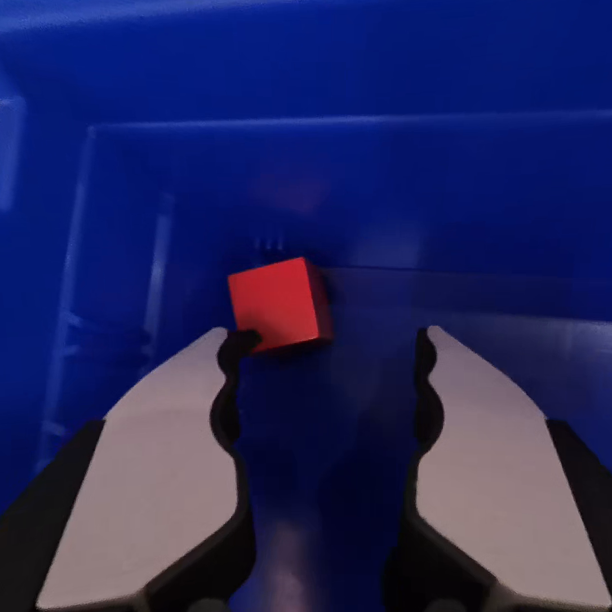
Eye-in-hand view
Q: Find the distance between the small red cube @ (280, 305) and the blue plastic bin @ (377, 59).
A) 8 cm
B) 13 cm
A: A) 8 cm
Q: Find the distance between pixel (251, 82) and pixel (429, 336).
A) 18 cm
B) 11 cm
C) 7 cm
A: C) 7 cm
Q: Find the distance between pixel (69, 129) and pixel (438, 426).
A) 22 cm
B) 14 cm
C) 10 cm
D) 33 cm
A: C) 10 cm
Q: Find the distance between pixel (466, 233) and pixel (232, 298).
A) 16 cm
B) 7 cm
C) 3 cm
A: B) 7 cm
